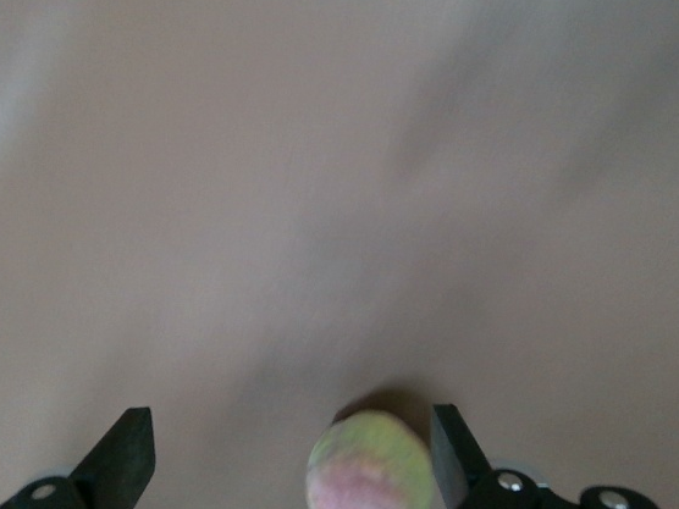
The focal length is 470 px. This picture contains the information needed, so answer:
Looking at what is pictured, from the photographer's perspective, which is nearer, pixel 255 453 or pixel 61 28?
pixel 61 28

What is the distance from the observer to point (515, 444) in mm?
305

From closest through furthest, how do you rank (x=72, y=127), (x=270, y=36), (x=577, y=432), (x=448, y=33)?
(x=448, y=33) → (x=270, y=36) → (x=577, y=432) → (x=72, y=127)

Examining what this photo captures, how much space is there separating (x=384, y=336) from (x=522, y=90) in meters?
0.164

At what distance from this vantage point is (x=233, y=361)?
337 millimetres

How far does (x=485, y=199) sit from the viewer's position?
268 millimetres

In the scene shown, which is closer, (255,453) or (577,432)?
(577,432)

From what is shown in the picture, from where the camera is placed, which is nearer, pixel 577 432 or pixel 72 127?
pixel 577 432

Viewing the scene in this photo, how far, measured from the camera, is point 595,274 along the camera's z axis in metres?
0.266

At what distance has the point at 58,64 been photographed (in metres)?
0.306

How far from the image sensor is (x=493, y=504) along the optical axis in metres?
0.099

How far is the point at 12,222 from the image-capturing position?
13.72 inches

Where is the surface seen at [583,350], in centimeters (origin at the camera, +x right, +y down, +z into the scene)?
(14.1, 5.6, 27.9)

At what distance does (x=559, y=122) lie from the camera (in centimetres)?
24.8

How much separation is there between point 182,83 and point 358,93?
0.370ft

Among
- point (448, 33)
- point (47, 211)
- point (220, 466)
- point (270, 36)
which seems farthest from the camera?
point (220, 466)

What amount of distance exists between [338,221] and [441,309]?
83 mm

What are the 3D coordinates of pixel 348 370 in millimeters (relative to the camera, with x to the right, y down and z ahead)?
(6, 77, 318)

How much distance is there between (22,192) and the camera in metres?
0.338

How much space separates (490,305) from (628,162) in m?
0.105

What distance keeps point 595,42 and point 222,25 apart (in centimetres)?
20.3

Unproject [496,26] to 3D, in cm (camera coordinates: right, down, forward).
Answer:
(8.1, -11.8, 24.2)

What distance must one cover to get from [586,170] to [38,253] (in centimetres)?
37.6
